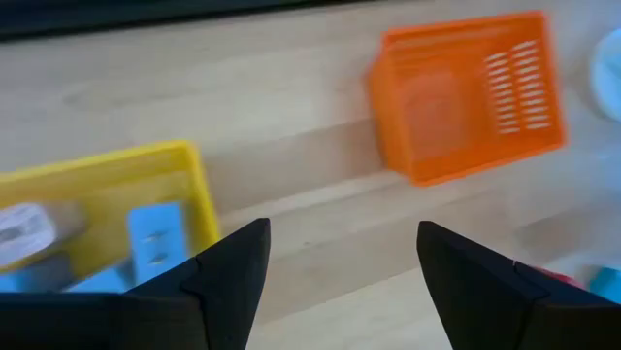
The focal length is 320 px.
How far ahead of your fingertips is the orange tray near x=462, y=81, counting only the way the gripper faces?
21.3cm

How far ahead of your fingertips is the yellow tray near x=114, y=181, counting only the way the gripper faces?
10.4cm

My fingers vs the yellow tray near x=114, y=181: how far apart, left to right?
14.7cm left

Vertically, in the gripper's view, how far is the orange tray near x=462, y=81 from the jaws' center line?
4.1cm up

To get my fingers lined up with the orange tray near x=462, y=81, which way and how far do I move sideways?
13.0cm right

